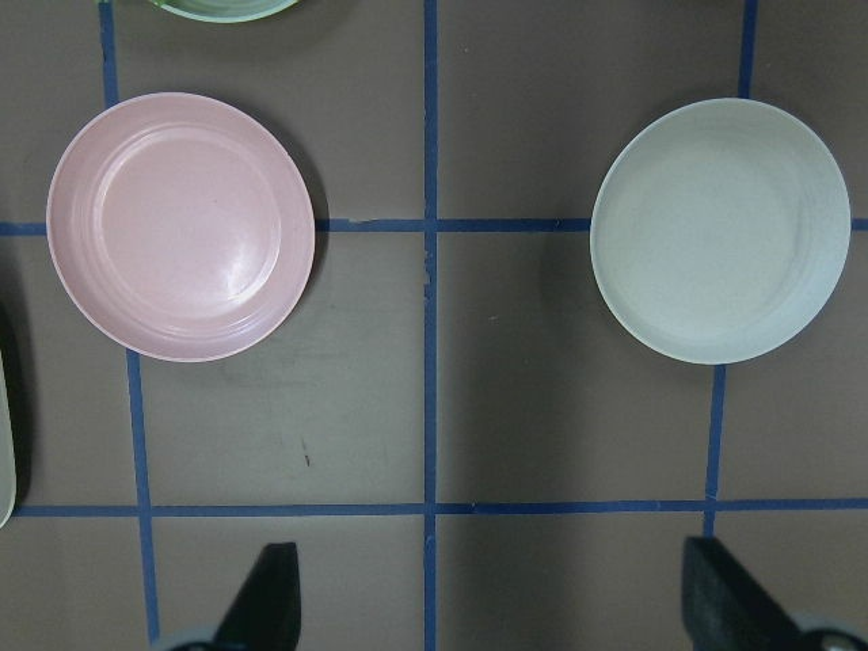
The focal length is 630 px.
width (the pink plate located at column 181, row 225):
8 in
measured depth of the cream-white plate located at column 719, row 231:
20 in
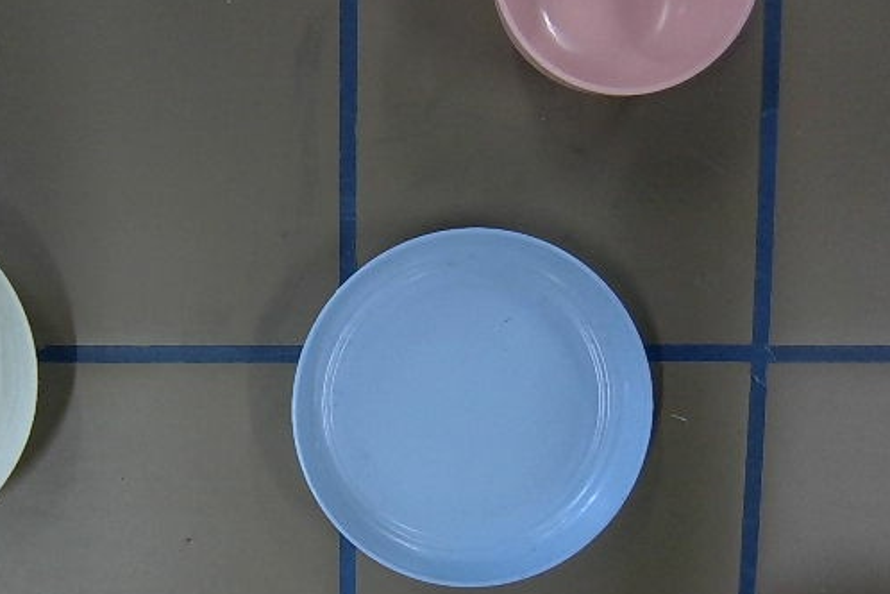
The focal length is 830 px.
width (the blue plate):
8 in
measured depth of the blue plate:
19 in
